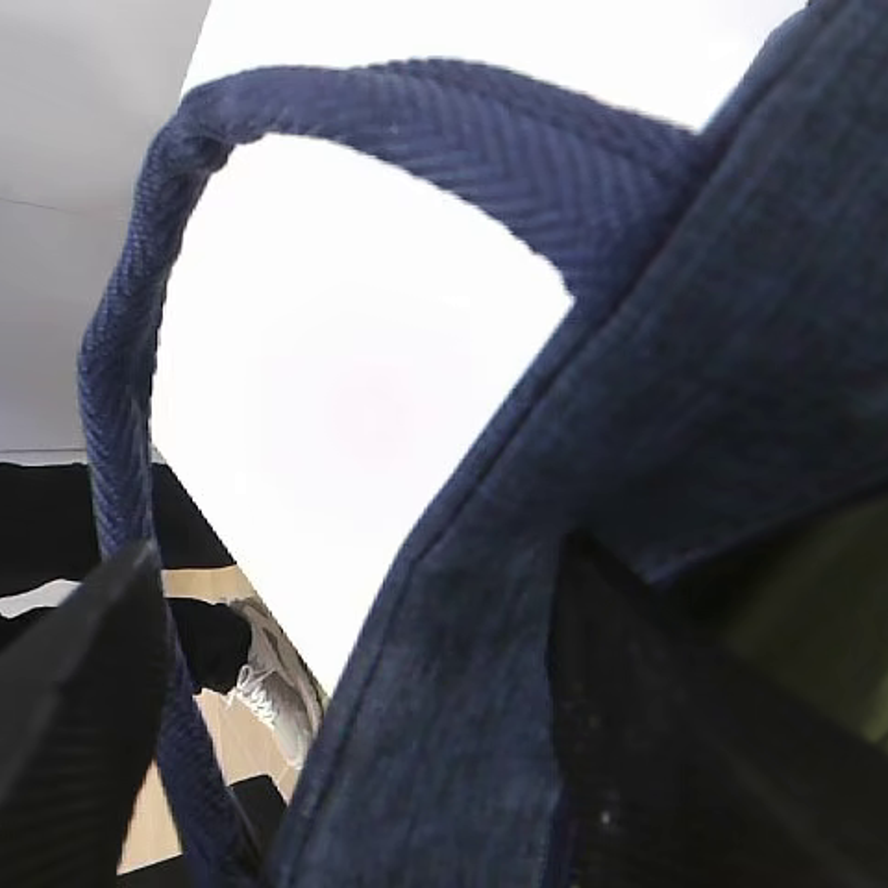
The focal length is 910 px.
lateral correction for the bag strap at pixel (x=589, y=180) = right
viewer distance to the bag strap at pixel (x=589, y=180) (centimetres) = 9
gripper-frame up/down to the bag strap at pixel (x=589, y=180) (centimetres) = 6 up
